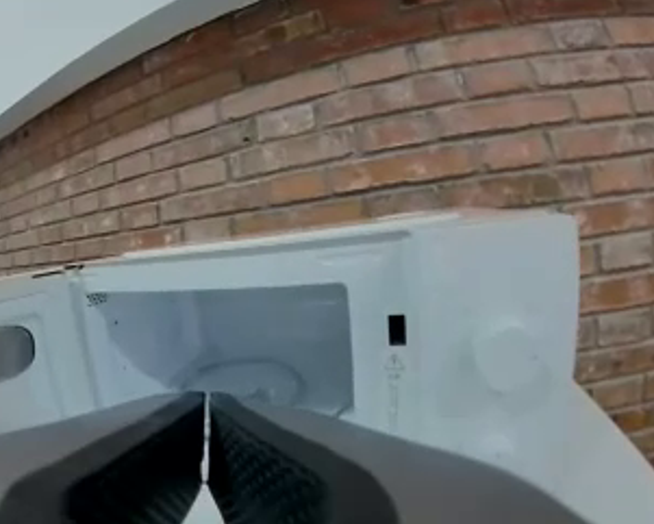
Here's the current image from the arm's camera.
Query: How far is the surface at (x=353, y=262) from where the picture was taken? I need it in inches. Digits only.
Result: 9.3
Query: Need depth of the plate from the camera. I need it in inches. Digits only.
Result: 19.0
